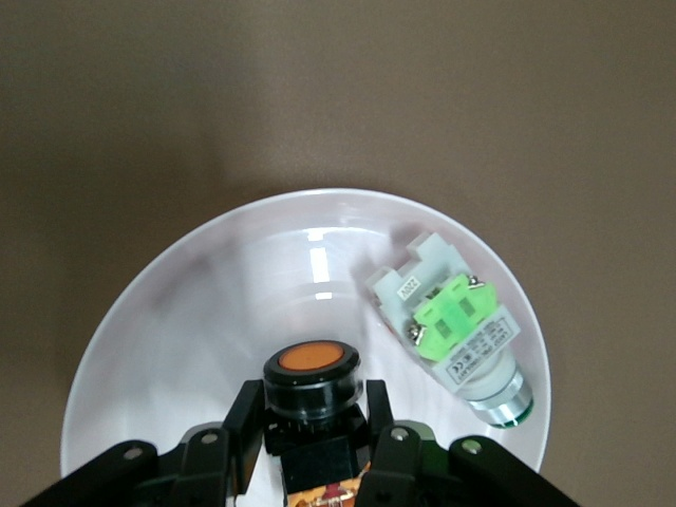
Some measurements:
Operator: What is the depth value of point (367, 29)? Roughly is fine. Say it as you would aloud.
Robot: sixteen centimetres
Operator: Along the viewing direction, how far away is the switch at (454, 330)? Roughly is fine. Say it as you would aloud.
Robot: fifteen centimetres
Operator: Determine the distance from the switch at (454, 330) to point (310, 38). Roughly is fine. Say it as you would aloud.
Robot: twelve centimetres
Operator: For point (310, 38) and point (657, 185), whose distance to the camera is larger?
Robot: point (657, 185)
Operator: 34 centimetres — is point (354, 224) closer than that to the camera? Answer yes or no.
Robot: yes
